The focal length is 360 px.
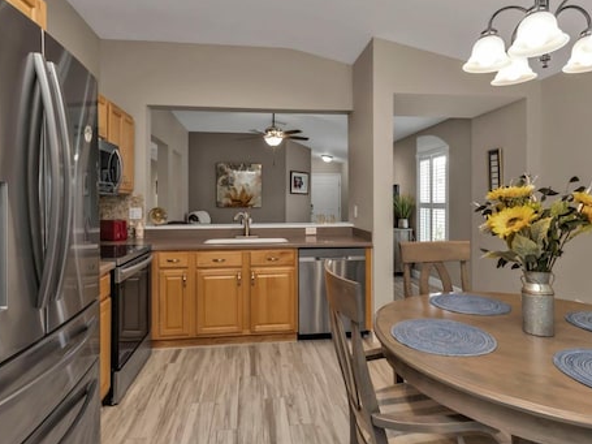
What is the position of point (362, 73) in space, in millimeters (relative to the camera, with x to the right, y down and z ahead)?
(660, -1484, 3533)

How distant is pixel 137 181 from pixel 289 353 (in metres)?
2.22

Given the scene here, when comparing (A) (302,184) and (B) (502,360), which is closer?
(B) (502,360)

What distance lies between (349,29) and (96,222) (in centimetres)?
274

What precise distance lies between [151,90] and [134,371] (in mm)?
2593

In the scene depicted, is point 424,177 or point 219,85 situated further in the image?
point 424,177

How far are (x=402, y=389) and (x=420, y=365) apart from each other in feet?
1.55

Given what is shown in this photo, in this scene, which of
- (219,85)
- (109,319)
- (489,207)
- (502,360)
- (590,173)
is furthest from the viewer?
(219,85)

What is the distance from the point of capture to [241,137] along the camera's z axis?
7725 millimetres

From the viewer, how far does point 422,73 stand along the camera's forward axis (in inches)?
131

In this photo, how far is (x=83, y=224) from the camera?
1.31 m

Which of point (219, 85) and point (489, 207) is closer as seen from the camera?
point (489, 207)

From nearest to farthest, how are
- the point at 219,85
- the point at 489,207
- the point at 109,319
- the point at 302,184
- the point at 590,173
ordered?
the point at 489,207 → the point at 109,319 → the point at 590,173 → the point at 219,85 → the point at 302,184

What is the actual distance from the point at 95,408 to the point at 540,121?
4.02m

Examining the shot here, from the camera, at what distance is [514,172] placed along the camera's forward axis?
3.62 metres

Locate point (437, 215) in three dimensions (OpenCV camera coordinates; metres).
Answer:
(2.25, -0.12, 5.75)

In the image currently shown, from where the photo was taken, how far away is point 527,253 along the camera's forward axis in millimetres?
1358

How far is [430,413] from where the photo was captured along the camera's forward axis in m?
1.42

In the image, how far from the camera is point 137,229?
3.62m

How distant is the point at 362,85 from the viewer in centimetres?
354

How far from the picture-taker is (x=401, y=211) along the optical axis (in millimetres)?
6419

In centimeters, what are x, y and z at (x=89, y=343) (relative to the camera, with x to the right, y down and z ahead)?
(-78, 45, 138)

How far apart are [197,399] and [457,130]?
4563 millimetres
